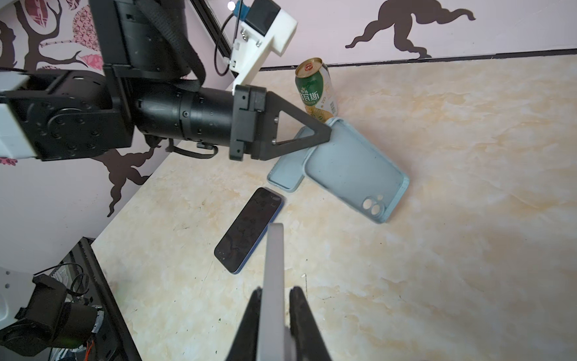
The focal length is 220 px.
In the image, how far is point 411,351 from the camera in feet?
0.80

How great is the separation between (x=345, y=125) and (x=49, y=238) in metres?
0.81

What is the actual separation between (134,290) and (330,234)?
0.40 m

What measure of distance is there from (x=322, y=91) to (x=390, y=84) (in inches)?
6.52

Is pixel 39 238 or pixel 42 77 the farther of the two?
pixel 39 238

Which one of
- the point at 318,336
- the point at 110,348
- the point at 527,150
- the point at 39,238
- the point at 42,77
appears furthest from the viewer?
the point at 39,238

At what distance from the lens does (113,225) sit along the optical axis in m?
0.59

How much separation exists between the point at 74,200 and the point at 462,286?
0.86m

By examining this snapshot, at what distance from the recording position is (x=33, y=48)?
46.4 cm

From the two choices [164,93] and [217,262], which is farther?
[217,262]

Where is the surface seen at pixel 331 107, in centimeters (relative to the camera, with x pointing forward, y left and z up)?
(44.9, -8.5, 14.0)

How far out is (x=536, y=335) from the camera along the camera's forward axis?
21.9cm

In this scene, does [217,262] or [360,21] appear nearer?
[217,262]

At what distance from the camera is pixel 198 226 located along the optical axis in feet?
1.51

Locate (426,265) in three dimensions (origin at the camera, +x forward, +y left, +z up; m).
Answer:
(0.278, -0.165, -0.096)

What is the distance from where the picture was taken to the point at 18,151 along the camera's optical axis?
0.556ft

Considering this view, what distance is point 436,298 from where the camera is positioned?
0.847 feet

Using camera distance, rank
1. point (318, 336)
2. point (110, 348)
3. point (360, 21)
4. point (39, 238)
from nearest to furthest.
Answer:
point (318, 336) → point (110, 348) → point (360, 21) → point (39, 238)

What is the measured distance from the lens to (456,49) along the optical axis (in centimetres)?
46.2

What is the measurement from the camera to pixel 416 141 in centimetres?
37.5

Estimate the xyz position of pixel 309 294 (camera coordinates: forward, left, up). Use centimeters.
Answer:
(30.8, -2.7, -14.5)

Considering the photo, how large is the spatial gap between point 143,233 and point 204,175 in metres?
0.19

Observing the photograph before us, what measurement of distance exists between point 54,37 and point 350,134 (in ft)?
2.35
